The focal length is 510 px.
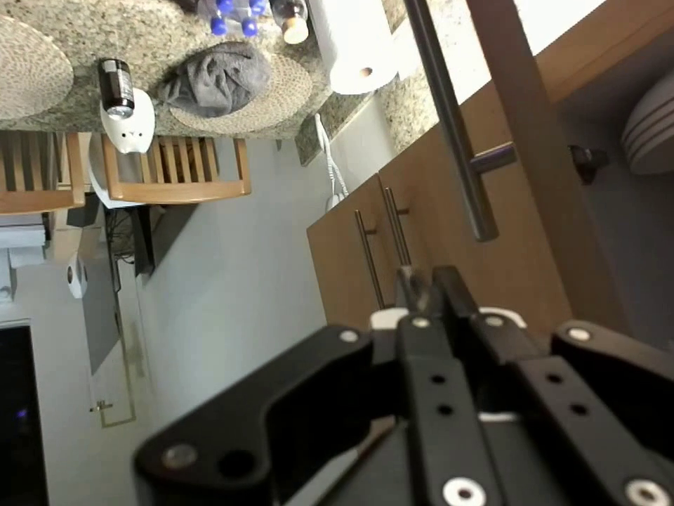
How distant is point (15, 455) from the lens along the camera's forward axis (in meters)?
3.84

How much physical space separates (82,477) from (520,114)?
14.829 ft

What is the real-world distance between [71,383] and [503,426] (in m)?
4.52

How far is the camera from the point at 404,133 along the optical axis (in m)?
1.21

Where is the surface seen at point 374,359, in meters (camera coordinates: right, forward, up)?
(0.009, 0.122, -0.025)

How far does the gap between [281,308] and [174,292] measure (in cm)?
157.9

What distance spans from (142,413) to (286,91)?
346.4cm

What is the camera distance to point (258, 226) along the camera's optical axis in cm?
210.4

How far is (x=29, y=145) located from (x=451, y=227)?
4.761ft

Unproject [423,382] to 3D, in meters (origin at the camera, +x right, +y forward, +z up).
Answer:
(0.016, 0.097, -0.024)

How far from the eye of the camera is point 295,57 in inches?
49.17

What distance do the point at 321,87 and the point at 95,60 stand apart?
0.56 m

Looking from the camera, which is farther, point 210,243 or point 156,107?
point 210,243

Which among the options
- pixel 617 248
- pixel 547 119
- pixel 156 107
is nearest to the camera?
pixel 547 119

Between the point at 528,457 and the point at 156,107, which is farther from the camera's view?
the point at 156,107

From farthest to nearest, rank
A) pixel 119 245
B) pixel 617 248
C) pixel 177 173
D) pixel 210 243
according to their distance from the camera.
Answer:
pixel 119 245 > pixel 210 243 > pixel 177 173 > pixel 617 248

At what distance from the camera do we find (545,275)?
57.2 cm

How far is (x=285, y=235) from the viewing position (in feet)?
6.22

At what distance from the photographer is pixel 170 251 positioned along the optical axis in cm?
332.1

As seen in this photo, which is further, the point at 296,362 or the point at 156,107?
the point at 156,107

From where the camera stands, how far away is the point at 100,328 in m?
3.11

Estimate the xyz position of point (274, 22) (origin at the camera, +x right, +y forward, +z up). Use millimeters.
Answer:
(-132, 1100, 491)

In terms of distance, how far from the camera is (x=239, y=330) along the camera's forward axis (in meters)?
2.41
